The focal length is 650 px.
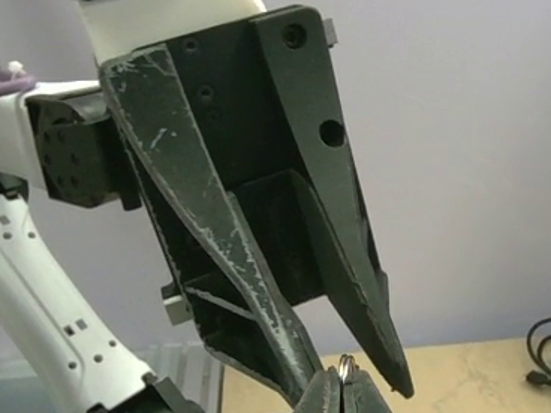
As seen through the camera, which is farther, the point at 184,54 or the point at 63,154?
the point at 63,154

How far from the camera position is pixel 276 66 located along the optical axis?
7.92 inches

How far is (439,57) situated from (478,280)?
0.903 feet

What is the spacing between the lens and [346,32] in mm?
677

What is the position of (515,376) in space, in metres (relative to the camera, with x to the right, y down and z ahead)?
(0.273, 0.193, 0.702)

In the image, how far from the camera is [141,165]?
208 mm

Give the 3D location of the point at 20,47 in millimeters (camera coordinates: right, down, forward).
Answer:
(-257, -161, 706)

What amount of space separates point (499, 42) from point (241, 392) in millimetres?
476

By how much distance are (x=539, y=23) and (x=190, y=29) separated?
570 mm

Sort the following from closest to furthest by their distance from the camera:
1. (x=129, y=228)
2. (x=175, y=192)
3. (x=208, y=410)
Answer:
1. (x=175, y=192)
2. (x=208, y=410)
3. (x=129, y=228)

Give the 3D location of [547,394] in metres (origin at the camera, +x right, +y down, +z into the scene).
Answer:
(0.296, 0.204, 0.667)

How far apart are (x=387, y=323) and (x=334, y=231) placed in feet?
0.103

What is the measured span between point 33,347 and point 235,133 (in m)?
0.349

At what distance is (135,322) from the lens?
797 millimetres

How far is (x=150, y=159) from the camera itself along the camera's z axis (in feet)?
0.637

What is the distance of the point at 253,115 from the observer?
0.686 feet

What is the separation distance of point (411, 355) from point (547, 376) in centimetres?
16.0

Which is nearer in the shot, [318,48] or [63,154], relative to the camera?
[318,48]

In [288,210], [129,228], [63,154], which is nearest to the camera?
[288,210]

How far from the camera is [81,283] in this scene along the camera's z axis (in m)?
0.777

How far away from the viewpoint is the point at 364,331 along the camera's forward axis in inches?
6.89

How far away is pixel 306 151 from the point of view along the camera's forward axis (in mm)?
196

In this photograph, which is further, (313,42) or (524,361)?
(524,361)
